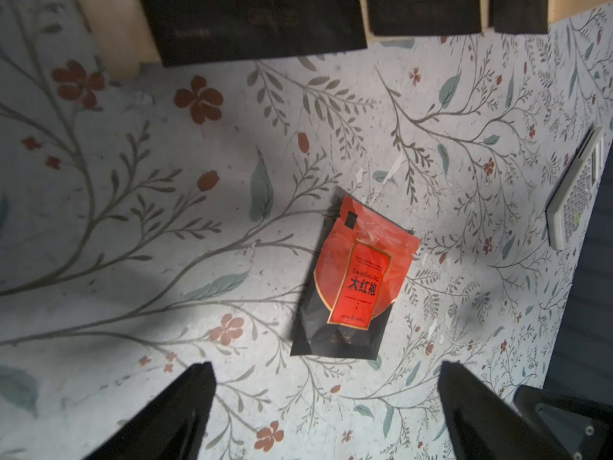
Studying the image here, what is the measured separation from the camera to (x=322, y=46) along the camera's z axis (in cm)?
9.8

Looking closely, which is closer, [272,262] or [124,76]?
[124,76]

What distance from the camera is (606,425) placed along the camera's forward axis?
0.182 m

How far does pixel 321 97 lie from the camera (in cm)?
13.1

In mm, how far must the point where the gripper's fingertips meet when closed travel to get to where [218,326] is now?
57

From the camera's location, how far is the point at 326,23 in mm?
97

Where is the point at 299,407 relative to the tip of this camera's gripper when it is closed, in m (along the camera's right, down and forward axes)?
(-0.011, 0.052, 0.065)

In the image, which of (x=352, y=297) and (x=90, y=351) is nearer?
(x=90, y=351)

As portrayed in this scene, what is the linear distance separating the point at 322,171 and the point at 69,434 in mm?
146

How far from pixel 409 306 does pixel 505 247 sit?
0.161m

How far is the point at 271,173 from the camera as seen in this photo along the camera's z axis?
0.125 metres

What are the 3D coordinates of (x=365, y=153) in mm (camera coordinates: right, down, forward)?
(35, -43, 152)

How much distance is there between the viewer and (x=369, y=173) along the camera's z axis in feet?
0.512

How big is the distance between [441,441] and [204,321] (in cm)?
30.5

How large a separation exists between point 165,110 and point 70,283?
2.62 inches

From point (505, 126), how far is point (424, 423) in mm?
279

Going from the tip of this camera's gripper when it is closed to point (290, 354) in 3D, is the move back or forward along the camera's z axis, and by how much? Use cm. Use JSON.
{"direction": "forward", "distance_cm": 5.2}

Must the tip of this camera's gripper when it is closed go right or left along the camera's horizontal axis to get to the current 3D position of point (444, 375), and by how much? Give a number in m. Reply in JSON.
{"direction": "right", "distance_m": 0.042}

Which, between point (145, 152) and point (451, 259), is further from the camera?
point (451, 259)

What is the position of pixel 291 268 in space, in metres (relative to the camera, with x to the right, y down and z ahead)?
(-0.008, 0.019, 0.140)

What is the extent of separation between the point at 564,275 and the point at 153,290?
59.1cm

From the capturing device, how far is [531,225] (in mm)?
300

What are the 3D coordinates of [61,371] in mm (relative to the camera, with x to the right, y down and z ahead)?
(-88, 48, 99)

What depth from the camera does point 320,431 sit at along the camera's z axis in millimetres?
173

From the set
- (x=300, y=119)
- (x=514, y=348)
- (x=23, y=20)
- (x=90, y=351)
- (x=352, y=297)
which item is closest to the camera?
(x=23, y=20)

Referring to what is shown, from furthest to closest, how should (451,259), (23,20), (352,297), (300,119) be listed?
(451,259) → (352,297) → (300,119) → (23,20)

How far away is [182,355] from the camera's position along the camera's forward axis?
0.392 feet
